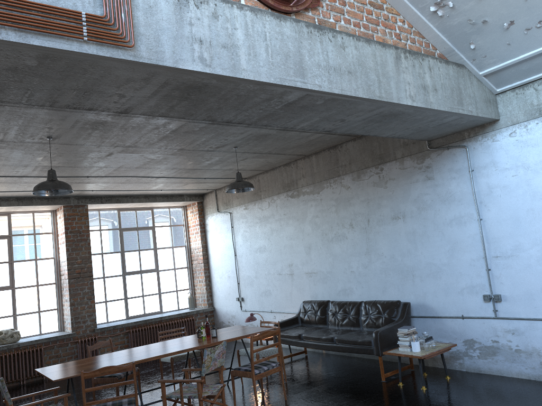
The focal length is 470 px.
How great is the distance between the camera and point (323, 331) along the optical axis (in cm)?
810

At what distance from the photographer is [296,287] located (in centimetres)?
980

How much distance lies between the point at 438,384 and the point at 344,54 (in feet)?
14.9

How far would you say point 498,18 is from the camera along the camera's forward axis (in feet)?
17.2

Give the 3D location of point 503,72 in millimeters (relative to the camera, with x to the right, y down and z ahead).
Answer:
(2948, -1657, 5963)

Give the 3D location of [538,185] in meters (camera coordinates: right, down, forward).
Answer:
(3.38, -0.22, 5.94)

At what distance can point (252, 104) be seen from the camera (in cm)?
449

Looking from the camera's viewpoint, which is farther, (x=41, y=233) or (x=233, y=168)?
(x=41, y=233)

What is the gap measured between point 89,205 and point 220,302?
409cm

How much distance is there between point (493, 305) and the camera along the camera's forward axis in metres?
6.41

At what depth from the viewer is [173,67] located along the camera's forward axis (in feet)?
11.3

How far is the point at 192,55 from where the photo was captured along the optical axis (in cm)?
355

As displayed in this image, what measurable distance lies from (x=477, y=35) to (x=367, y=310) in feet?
14.6

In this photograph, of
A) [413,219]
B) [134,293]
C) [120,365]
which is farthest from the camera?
[134,293]

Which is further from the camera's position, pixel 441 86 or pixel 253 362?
pixel 253 362

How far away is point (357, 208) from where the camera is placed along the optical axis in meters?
8.39

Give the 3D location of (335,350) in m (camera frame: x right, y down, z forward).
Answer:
(1.03, 2.37, 7.53)

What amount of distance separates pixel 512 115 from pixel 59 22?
18.2ft

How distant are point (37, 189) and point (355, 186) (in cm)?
511

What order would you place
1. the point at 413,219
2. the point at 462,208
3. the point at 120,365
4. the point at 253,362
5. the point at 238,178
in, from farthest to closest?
the point at 238,178
the point at 413,219
the point at 462,208
the point at 253,362
the point at 120,365

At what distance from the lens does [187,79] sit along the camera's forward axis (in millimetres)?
3684

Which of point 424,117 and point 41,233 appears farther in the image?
point 41,233

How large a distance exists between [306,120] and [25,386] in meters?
8.10
